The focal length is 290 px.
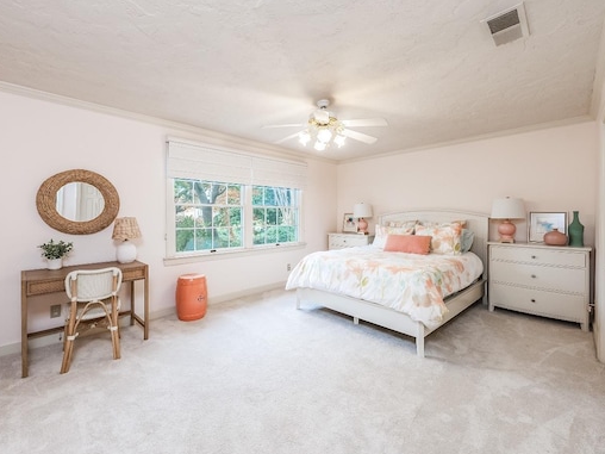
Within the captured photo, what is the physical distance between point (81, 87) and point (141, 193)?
46.1 inches

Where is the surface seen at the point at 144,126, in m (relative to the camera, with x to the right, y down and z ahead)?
(-1.86, -1.17, 3.36)

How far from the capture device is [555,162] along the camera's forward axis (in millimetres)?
3814

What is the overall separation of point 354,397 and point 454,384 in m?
0.78

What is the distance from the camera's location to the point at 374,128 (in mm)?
3845

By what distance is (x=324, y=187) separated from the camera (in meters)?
5.77

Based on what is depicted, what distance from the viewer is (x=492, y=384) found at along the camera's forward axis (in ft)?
7.29

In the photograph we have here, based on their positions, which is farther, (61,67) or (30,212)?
(30,212)

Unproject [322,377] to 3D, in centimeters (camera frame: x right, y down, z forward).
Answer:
(14, 117, 229)

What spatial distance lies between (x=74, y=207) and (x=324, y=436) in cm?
303

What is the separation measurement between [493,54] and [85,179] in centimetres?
371

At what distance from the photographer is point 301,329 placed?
3195 mm

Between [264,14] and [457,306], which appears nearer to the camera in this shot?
[264,14]

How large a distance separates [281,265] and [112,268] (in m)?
2.84

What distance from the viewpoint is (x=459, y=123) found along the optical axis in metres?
3.70

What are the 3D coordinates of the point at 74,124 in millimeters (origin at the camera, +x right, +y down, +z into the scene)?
(-2310, -1032, 2854)

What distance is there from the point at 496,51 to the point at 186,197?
11.3 ft

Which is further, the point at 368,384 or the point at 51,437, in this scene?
the point at 368,384

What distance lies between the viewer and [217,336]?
2.99 metres

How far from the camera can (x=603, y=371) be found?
7.91 feet

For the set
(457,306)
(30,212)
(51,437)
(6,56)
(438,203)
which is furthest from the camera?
(438,203)

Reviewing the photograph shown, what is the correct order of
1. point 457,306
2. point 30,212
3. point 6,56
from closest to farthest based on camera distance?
point 6,56
point 30,212
point 457,306

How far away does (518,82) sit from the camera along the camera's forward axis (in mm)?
2646
